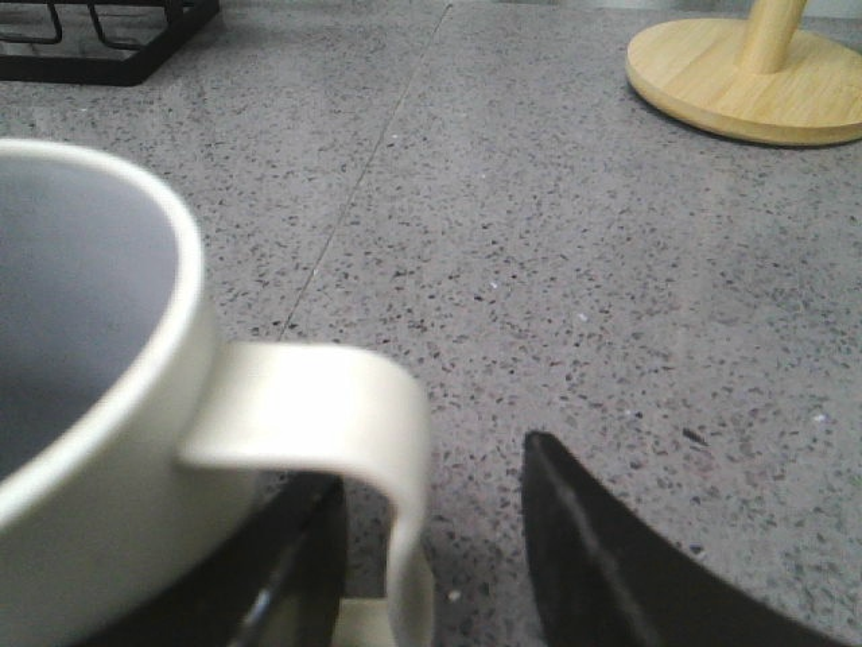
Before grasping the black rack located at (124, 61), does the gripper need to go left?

Yep

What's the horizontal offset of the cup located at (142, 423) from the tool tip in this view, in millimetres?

29 mm to the left

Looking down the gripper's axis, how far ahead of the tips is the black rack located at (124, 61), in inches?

10.4 in

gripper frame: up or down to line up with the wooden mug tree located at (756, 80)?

Up

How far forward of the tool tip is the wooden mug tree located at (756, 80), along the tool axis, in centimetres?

24.0 cm

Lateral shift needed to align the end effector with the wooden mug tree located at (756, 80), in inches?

6.0 in to the right

